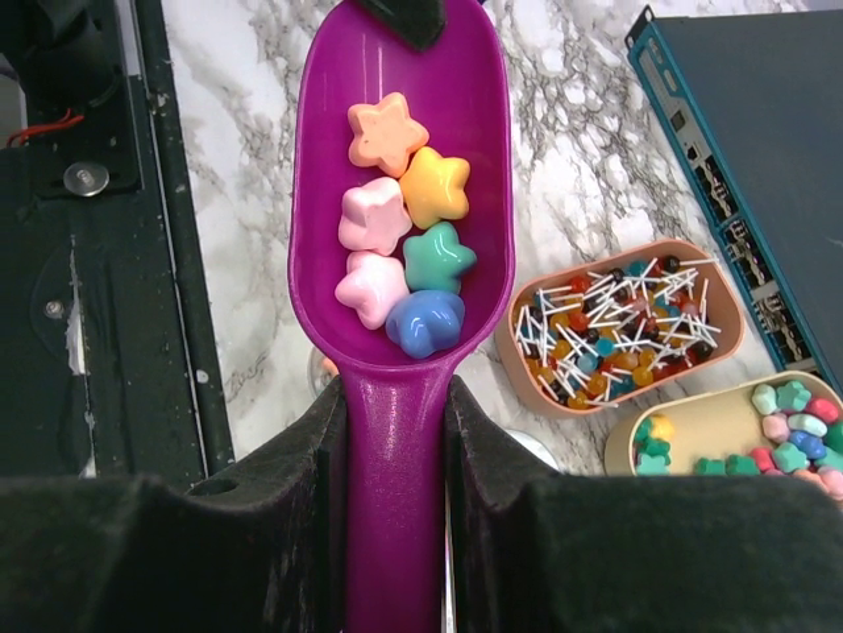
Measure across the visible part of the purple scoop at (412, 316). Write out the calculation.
Real size ~ 4.9 cm
Edges: (297, 316), (499, 316)
Size in the image = 499 - 297 = 202 px
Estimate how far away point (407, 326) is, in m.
0.133
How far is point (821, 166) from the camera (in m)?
0.466
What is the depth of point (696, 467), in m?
0.384
